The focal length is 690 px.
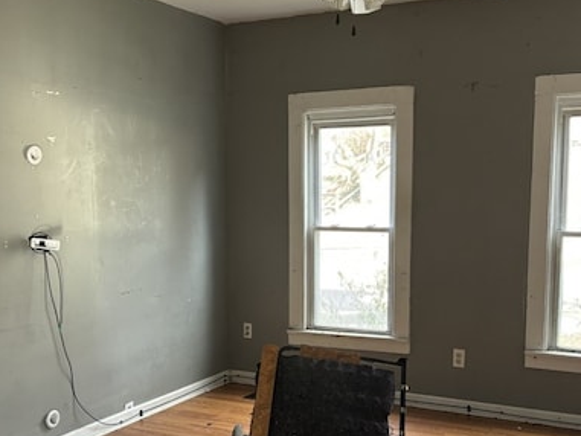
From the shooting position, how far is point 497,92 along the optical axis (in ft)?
13.4

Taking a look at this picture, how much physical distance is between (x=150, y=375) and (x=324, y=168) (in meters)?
1.78

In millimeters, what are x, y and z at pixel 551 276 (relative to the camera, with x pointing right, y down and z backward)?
(1541, 345, -3972)

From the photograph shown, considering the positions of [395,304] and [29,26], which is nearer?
[29,26]

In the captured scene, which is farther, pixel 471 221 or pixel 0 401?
pixel 471 221

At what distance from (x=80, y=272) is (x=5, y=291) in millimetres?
486

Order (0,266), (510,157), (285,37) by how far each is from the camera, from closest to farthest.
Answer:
(0,266) → (510,157) → (285,37)

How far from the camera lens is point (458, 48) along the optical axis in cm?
421

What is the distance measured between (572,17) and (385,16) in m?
1.13

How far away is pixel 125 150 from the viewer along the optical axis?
4.16 metres

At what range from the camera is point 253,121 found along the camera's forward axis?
491 cm

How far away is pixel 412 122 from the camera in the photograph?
433 cm

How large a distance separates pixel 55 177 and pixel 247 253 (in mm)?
1639

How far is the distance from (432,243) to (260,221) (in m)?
1.27

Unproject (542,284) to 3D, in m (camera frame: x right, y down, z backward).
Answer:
(1.49, 0.39, -3.97)

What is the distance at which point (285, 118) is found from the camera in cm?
479

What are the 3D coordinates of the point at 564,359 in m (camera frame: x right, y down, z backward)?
(1.61, 0.82, -3.89)

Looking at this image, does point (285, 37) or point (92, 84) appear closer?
point (92, 84)

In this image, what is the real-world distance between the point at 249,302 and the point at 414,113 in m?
1.77

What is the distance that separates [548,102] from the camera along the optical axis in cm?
394

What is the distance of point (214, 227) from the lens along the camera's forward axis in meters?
4.93

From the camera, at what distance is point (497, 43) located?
161 inches

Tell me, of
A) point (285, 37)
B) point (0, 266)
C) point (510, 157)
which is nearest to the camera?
point (0, 266)
